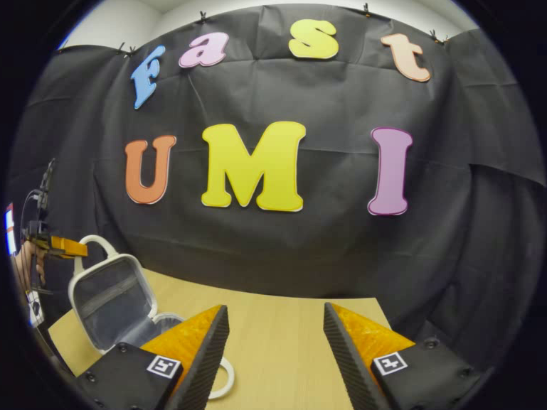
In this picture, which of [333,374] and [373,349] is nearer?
[373,349]

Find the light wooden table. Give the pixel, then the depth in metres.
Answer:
(282, 358), 0.484 metres

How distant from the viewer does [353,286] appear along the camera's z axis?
75.3 cm

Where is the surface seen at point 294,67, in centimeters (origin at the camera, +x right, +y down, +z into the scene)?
(7.6, -56.3, 69.7)

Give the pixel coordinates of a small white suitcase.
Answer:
[113,301]

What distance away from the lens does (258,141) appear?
2.387 ft

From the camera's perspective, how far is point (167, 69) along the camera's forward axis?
816mm

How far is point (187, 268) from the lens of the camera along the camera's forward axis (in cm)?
85.3

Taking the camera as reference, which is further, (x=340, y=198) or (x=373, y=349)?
(x=340, y=198)

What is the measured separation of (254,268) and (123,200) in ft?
2.29

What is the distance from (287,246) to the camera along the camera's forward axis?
0.74 m

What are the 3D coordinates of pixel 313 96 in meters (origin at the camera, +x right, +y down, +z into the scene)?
(0.131, -0.412, 0.692)

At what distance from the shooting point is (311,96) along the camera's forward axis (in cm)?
69.3

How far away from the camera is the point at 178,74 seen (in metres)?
0.80

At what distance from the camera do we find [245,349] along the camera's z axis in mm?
511

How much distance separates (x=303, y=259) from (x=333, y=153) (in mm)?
397

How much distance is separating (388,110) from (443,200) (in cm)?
40.3

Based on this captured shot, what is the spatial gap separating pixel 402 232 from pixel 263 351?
60.9 cm

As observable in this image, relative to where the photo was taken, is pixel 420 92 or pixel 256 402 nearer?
pixel 256 402
